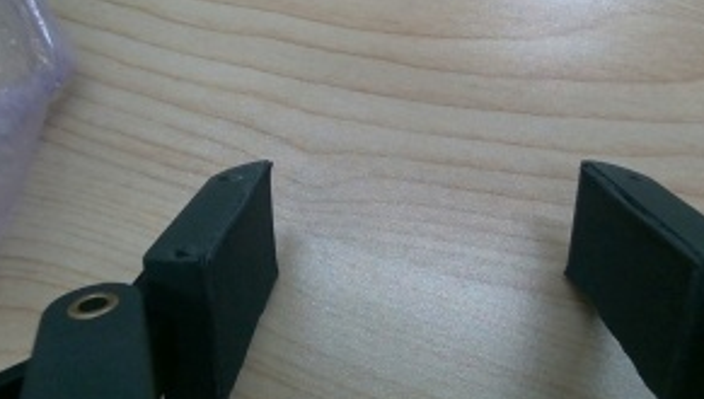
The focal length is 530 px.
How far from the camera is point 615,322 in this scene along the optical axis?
8.7cm

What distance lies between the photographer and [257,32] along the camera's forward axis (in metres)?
0.140

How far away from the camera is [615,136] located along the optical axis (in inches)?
4.73

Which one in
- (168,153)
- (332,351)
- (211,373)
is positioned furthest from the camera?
(168,153)

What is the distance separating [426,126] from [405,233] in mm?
28

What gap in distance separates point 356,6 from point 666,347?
0.111m

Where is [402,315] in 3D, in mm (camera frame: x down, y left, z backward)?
(23, -10, -106)

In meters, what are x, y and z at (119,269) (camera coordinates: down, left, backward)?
(0.015, 0.049, -0.114)

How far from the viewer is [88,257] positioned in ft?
0.381

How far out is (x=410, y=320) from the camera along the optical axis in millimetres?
106

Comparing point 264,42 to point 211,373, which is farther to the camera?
point 264,42

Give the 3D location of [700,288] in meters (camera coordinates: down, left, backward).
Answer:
(0.011, -0.044, -0.064)

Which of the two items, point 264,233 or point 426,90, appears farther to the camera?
point 426,90

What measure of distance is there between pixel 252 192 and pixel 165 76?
0.070m

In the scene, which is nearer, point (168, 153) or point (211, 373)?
point (211, 373)

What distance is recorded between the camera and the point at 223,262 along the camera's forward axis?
0.231 ft

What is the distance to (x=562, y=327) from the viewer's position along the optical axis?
103mm

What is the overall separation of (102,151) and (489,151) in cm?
9.1

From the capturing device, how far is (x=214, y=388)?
70 millimetres

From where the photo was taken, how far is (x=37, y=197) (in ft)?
0.404

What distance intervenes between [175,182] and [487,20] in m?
0.090

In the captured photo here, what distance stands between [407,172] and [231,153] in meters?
0.042

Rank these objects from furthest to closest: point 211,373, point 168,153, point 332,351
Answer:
point 168,153
point 332,351
point 211,373
